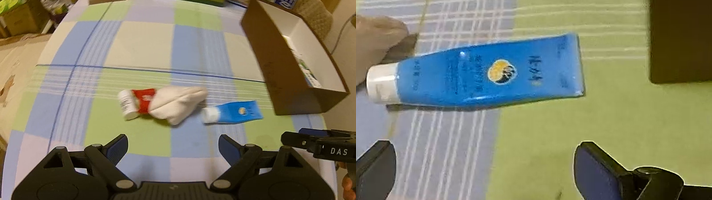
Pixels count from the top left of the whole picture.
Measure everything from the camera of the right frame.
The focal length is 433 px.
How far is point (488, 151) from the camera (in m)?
0.259
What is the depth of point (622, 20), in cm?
27.7
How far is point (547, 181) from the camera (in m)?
0.237
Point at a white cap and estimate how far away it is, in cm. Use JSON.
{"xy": [384, 84], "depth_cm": 27.8}
